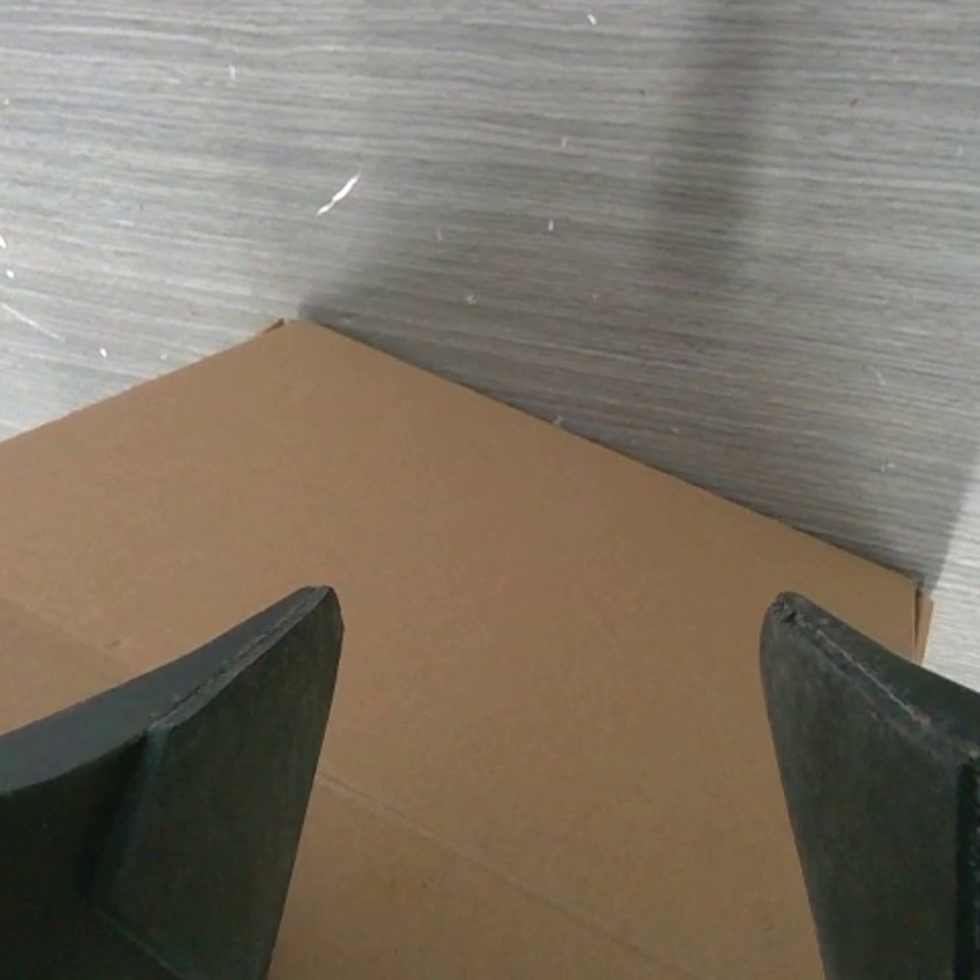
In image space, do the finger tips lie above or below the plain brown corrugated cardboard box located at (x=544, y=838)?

Above.

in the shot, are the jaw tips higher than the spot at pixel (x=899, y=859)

Yes.

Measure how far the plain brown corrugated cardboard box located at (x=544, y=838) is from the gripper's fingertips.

About 6.6 cm.

